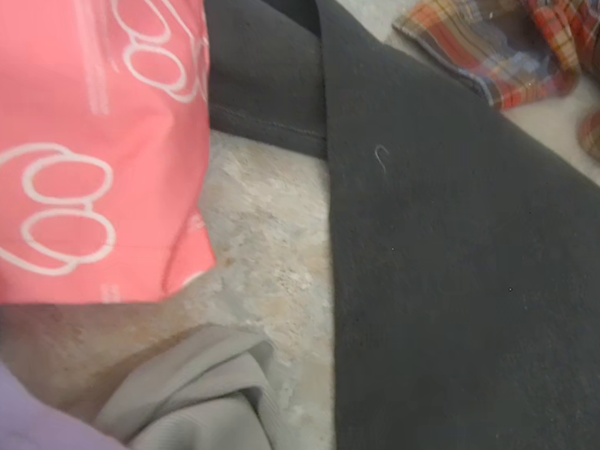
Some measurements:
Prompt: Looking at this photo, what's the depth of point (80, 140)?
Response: Looks like 20.1 cm.

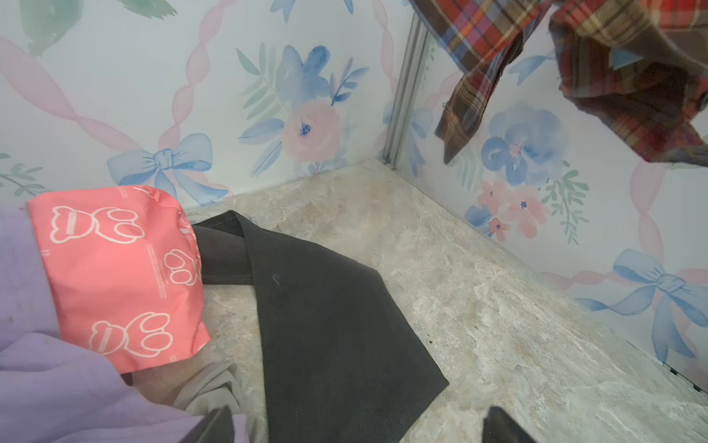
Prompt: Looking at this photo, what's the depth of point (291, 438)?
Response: Looks like 29.0 cm.

